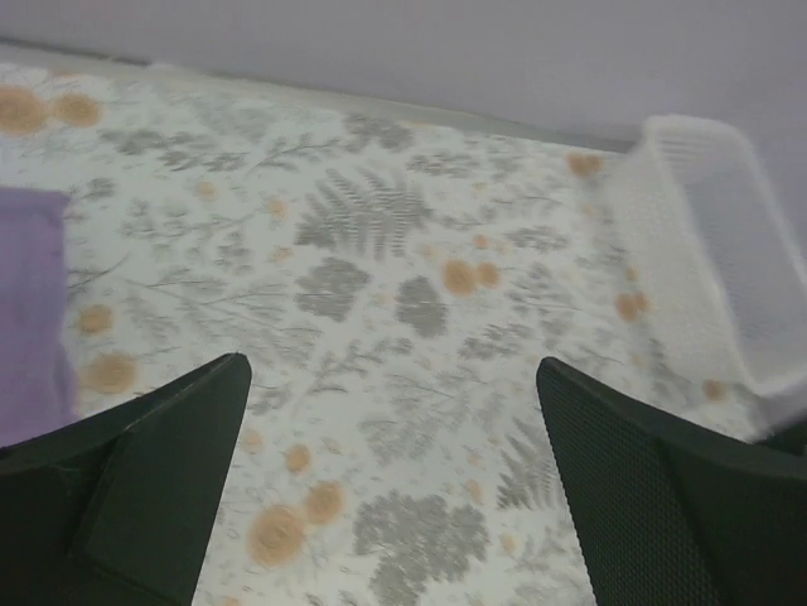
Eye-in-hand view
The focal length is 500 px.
The floral cloth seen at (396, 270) lies roughly 318 millimetres from the fingertips.
The along-axis distance from the fingertips to the purple fabric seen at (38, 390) works out to 66 millimetres.
For the fingers to line up with the purple fabric, the hand should shift 212 millimetres left.
